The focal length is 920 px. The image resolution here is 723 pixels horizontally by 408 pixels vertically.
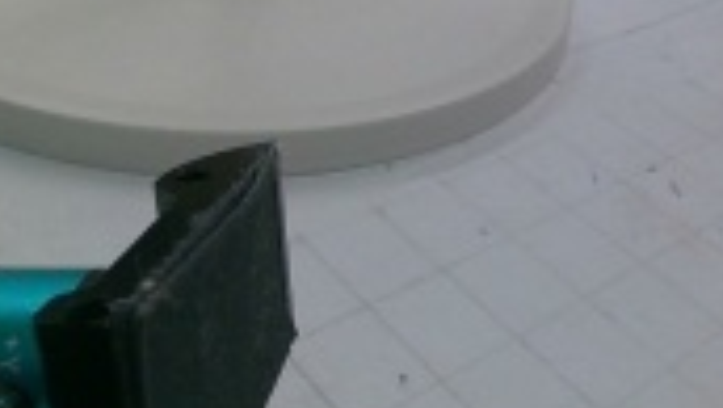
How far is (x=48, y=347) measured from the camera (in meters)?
0.073

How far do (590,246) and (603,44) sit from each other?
10.5 centimetres

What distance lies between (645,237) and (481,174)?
0.143 ft

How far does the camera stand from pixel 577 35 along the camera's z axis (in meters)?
0.291

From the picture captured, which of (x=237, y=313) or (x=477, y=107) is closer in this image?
(x=237, y=313)

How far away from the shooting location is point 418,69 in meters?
0.246

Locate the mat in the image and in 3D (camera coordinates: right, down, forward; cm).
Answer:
[712, 288], at (7.9, 1.9, 19.7)

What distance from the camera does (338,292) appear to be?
192 millimetres

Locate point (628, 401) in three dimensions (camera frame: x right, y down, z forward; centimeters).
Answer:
(5.1, 3.8, 17.1)

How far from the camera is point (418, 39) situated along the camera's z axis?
10.19 inches

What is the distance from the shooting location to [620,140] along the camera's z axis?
24.3cm

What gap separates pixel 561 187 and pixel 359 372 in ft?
0.258

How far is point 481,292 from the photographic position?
19.3cm

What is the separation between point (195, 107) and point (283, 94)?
0.071 feet

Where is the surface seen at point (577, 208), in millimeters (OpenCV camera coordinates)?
(53, 1, 219)

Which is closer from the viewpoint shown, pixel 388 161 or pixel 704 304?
pixel 704 304

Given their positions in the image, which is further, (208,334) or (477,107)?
(477,107)

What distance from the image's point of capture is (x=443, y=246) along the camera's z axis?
205mm
